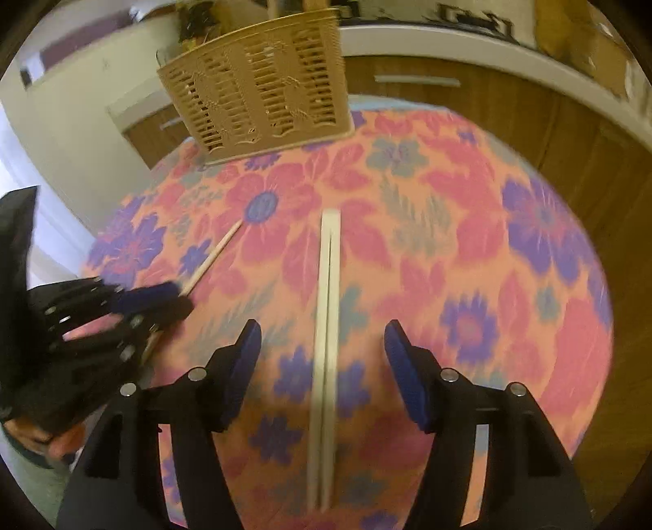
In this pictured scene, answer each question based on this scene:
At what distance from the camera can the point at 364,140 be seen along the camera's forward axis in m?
0.238

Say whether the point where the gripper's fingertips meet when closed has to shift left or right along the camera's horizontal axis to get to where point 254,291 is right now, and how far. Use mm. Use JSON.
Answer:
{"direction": "left", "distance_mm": 50}

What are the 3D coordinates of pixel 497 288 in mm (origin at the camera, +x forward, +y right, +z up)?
(137, 114, -16)

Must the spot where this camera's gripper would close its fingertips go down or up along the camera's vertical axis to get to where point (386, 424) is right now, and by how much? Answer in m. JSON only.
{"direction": "down", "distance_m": 0.049}

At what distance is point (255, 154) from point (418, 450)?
0.991 feet

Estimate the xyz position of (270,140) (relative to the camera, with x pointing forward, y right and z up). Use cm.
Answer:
(24.6, -6.0, 13.6)

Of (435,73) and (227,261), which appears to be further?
(435,73)

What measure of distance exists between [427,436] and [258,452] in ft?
0.314

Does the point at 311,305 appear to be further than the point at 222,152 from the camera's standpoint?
No

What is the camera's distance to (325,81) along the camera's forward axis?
0.626 feet

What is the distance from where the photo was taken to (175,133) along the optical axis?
0.455 m

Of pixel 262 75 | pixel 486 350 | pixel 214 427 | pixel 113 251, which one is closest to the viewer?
pixel 214 427

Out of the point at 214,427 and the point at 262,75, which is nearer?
the point at 214,427

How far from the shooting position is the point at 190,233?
211 mm

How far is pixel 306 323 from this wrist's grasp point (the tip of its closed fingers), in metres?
0.025

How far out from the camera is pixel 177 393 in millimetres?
65

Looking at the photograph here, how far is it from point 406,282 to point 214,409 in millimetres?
128

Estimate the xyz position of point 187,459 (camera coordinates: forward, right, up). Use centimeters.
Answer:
(4.1, -3.5, -4.9)

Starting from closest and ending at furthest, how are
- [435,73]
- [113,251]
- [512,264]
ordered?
[512,264] < [113,251] < [435,73]

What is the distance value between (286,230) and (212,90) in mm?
168

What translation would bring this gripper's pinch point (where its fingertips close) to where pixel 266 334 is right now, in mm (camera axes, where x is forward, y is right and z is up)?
(21, -38, -7)

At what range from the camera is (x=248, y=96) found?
7.76 inches

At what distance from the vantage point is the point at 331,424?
117 mm

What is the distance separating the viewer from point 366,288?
15.5 centimetres

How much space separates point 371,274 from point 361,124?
19.7cm

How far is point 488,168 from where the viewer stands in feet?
0.632

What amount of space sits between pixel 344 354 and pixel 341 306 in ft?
0.098
